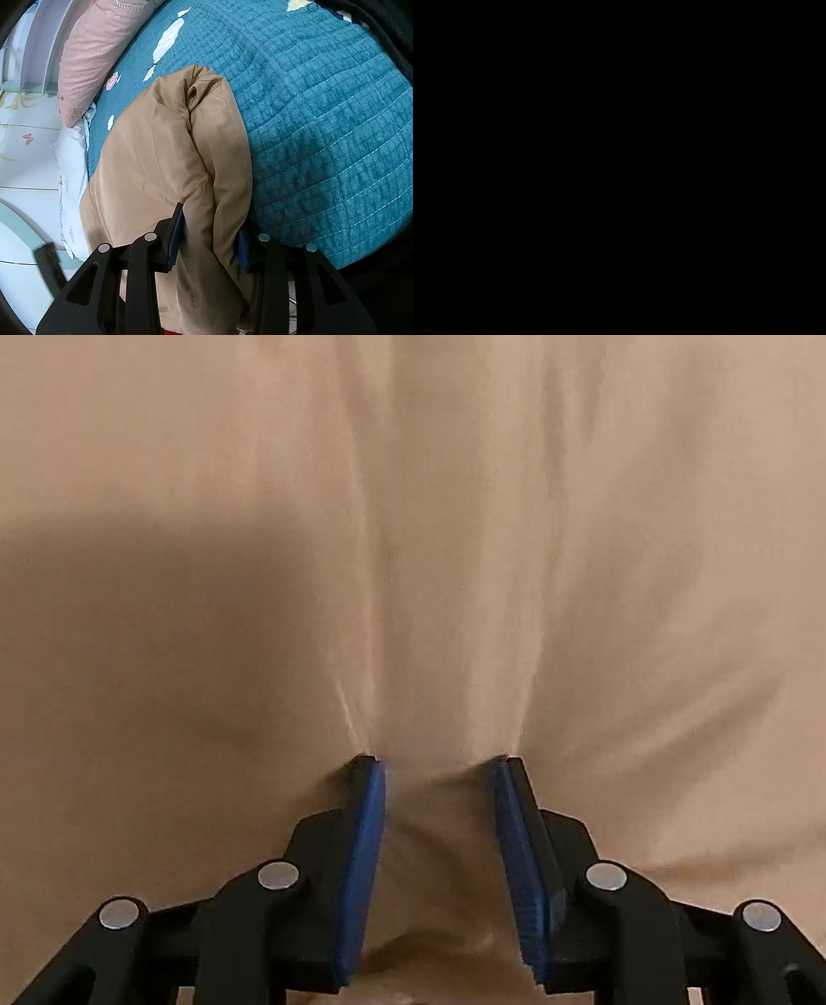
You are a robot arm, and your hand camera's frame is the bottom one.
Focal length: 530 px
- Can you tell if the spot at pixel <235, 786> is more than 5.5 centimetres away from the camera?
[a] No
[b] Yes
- b
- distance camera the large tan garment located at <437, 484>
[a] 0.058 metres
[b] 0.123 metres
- b
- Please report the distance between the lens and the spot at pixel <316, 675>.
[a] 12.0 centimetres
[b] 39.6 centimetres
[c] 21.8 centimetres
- a
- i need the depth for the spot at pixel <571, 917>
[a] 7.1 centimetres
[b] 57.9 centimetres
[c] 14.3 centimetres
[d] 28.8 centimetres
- a
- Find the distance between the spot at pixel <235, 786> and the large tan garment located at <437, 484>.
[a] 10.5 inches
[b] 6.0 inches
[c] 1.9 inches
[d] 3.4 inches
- d
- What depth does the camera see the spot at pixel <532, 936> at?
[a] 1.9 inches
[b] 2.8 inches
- b
